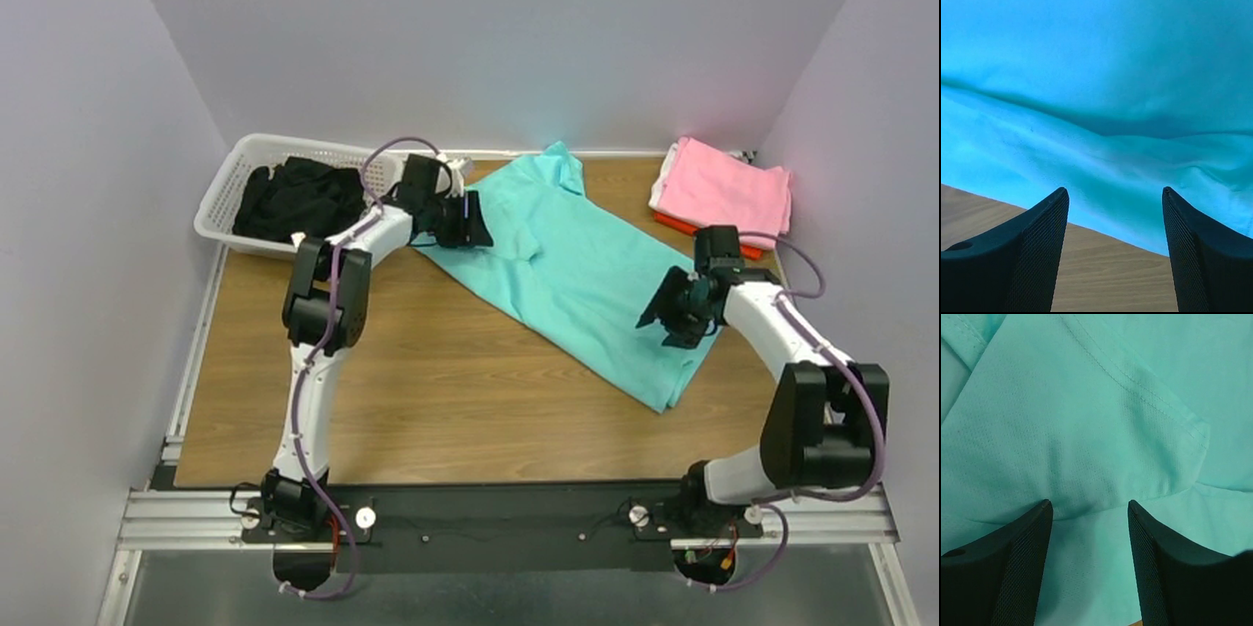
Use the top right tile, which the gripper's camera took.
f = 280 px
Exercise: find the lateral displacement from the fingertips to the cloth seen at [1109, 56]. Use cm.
0.3 centimetres to the left
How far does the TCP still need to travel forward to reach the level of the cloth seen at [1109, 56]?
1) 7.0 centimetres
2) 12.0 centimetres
1) 7.0 centimetres
